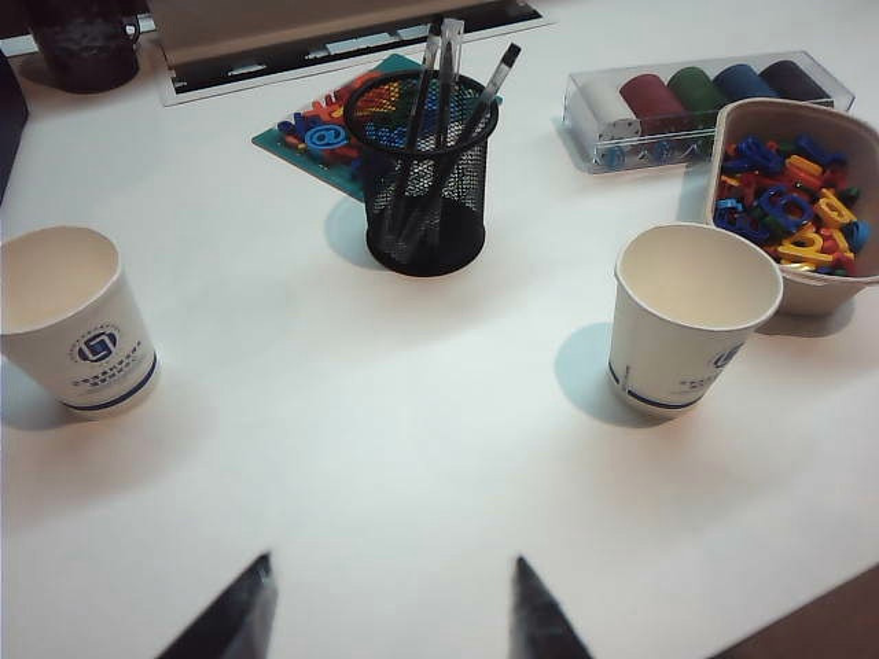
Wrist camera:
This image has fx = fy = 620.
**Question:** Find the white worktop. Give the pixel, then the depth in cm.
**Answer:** (412, 455), 33.0 centimeters

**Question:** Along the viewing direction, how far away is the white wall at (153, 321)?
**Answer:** The camera can't see the white wall from here.

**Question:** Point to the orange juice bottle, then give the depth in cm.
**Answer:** I'd need a view that shows the orange juice bottle, and this one doesn't.

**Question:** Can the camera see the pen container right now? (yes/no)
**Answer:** yes

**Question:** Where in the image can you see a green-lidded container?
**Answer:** No green-lidded container in view, so I can't say.

